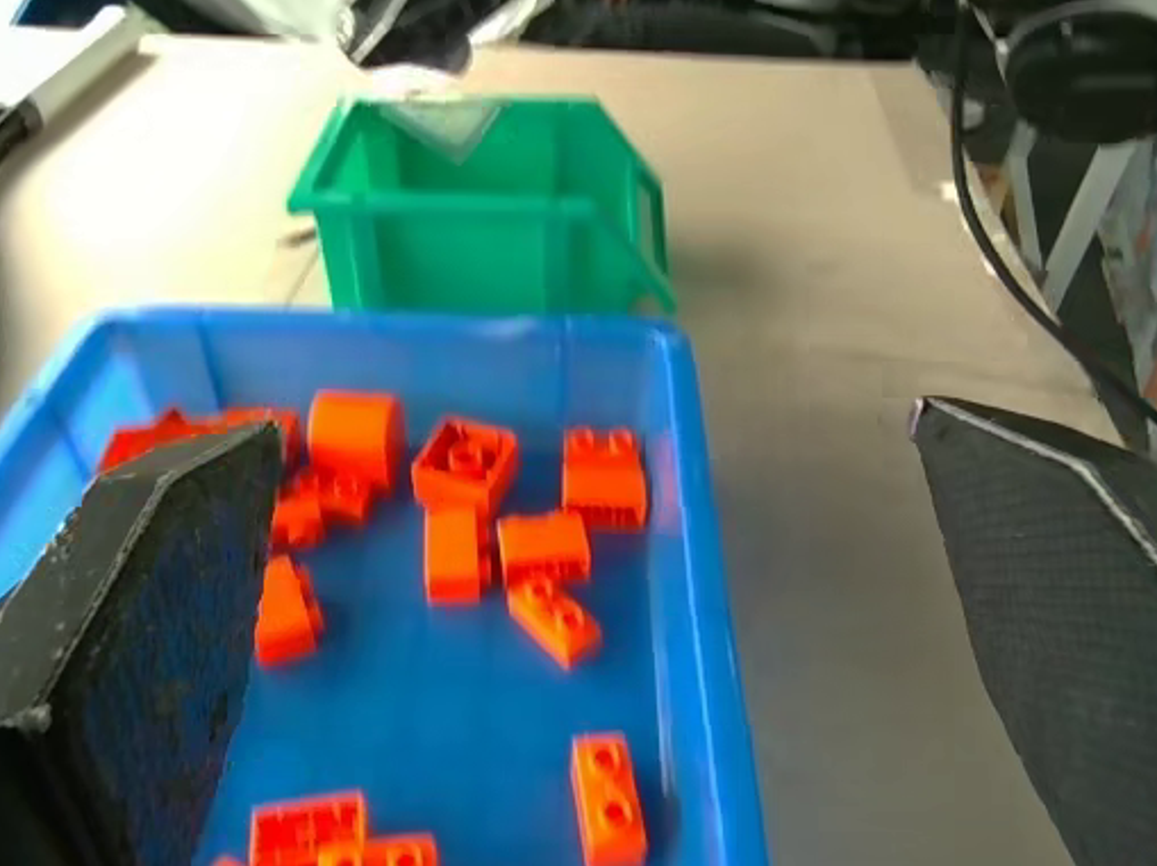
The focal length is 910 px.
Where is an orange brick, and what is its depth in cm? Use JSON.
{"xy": [601, 771], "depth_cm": 23.7}
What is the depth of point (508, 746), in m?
0.263
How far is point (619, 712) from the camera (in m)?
0.270
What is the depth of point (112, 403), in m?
0.339
